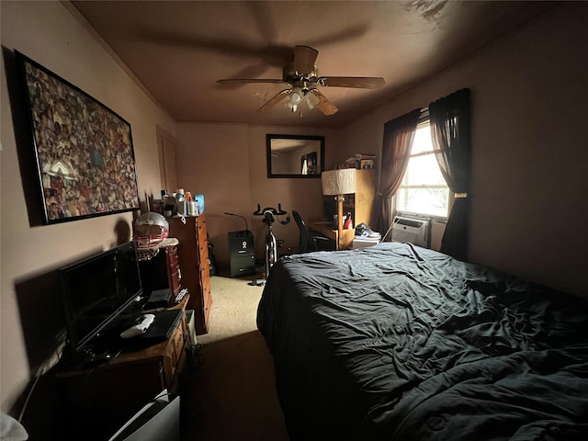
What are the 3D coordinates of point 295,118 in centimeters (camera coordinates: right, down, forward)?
(2, -163, 366)

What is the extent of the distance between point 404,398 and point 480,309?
83 centimetres

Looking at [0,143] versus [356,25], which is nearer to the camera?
[0,143]

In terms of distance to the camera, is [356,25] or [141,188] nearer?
[356,25]

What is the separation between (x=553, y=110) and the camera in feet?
4.86

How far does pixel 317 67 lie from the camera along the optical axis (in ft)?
6.68

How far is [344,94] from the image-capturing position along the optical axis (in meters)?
2.73

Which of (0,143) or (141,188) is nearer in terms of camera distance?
(0,143)

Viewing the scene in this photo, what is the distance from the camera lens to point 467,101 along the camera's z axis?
199cm

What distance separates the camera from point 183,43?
168 centimetres

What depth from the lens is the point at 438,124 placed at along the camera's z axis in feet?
7.29

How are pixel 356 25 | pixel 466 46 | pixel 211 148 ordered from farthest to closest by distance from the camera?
pixel 211 148
pixel 466 46
pixel 356 25

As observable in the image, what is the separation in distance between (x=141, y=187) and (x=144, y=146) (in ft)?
1.64

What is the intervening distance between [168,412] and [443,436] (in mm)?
1036

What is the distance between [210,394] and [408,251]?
1977mm

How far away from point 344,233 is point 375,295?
6.27 ft

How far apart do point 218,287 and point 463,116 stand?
3369 millimetres

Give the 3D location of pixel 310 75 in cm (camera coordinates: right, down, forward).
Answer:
(14, -115, 183)

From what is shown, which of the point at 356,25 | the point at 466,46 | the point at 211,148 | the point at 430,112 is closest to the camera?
the point at 356,25

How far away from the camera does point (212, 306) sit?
8.79ft

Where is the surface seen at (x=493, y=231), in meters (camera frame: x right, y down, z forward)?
(1.64, 0.09, 1.89)

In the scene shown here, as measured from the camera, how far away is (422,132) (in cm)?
263

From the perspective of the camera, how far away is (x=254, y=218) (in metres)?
4.16
